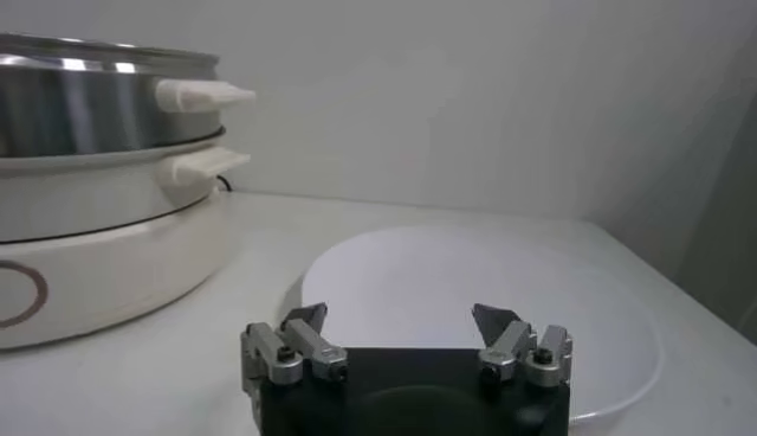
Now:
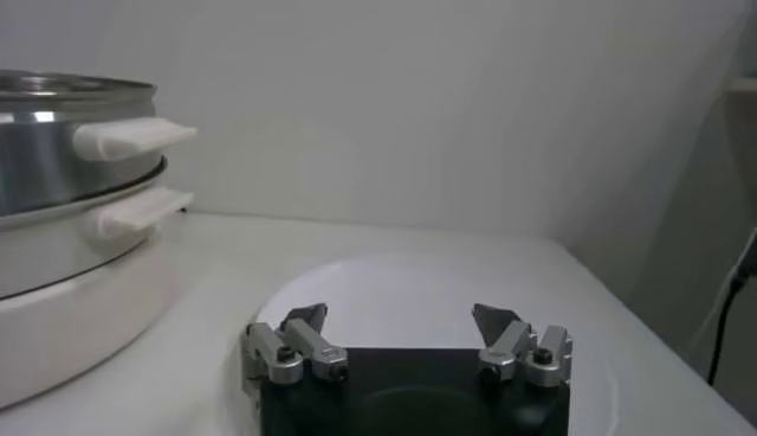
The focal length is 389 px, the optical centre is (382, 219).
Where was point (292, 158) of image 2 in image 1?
[334, 139]
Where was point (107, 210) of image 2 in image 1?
[179, 159]
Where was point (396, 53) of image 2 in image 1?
[437, 35]
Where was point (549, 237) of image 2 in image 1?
[589, 221]
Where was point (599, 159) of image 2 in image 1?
[642, 140]
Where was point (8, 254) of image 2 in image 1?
[99, 191]
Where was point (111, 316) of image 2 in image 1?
[177, 263]
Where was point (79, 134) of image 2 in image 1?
[161, 85]
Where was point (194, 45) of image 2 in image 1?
[245, 31]
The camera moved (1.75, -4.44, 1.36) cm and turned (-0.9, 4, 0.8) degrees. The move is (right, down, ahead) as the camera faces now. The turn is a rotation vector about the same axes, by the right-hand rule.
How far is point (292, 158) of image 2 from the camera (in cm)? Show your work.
Same point in image 1: (334, 139)
Lens distortion: small
Without the rotation = (334, 139) rotated by (0.9, -4, -0.8) degrees = (305, 133)
Shift in y = 133 - 158 = -25 px
Pixels from centre = 133 - 219 = -86 px
Depth = (focal length · move down - pixels from centre · move ahead) / shift = (389 · (-4.44) - (-86) · 1.36) / (-25) = (-1727.16 - (-116.96)) / (-25) = -1610.2 / (-25) = 64.4 cm
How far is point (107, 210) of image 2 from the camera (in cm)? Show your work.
Same point in image 1: (179, 159)
Lens distortion: small
Without the rotation = (179, 159) rotated by (0.9, -4, -0.8) degrees = (142, 153)
Shift in y = 153 - 210 = -57 px
Pixels from centre = 153 - 219 = -66 px
Depth = (focal length · move down - pixels from centre · move ahead) / shift = (389 · (-4.44) - (-66) · 1.36) / (-57) = (-1727.16 - (-89.76)) / (-57) = -1637.4 / (-57) = 28.7 cm
